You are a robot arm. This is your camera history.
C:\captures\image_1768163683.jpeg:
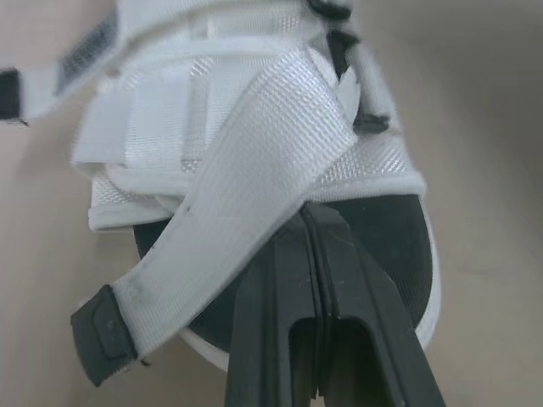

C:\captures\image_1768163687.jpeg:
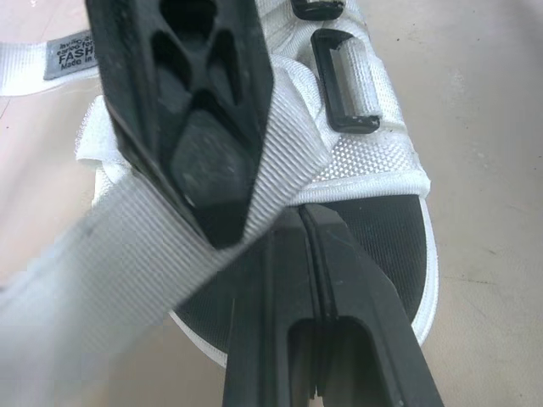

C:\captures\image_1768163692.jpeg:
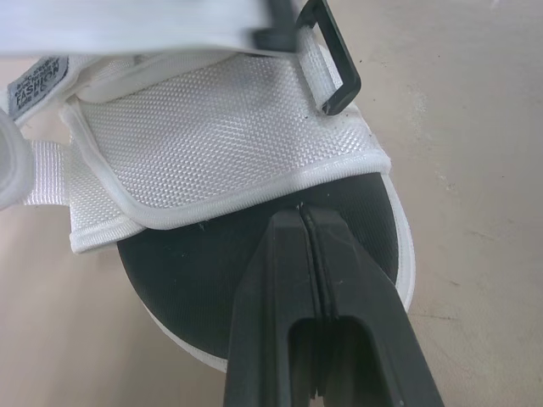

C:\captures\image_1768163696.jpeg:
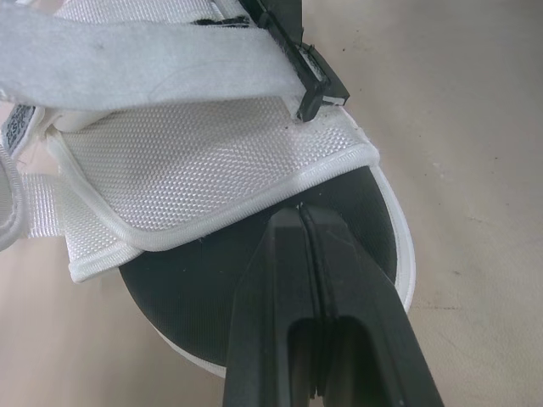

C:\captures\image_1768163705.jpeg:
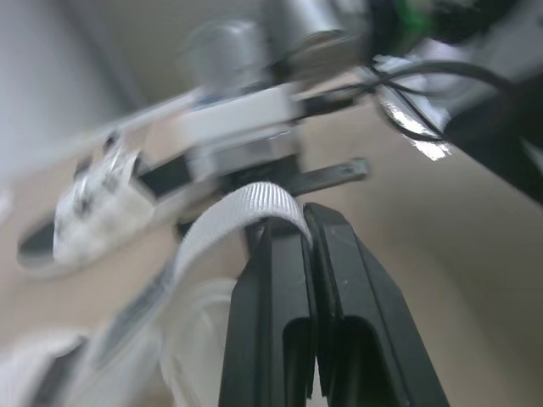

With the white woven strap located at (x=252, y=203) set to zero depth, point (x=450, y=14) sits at 0.172 m.
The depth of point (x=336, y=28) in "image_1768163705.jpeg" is 0.217 m.
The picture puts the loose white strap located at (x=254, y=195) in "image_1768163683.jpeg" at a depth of 0.079 m.
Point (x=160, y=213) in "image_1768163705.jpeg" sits 0.335 m from the camera.
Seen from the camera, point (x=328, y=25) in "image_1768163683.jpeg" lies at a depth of 0.109 m.
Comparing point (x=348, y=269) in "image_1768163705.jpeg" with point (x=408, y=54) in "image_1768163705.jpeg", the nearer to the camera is point (x=348, y=269) in "image_1768163705.jpeg".
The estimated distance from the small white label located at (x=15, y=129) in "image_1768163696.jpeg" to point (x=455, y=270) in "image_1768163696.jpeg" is 0.148 m.
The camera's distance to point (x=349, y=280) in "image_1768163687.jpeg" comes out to 0.061 m.
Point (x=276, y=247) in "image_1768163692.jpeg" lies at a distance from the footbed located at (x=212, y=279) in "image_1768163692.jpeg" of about 0.039 m.
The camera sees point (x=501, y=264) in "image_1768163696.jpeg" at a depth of 0.092 m.
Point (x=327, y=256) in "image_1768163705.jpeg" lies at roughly 0.069 m from the camera.
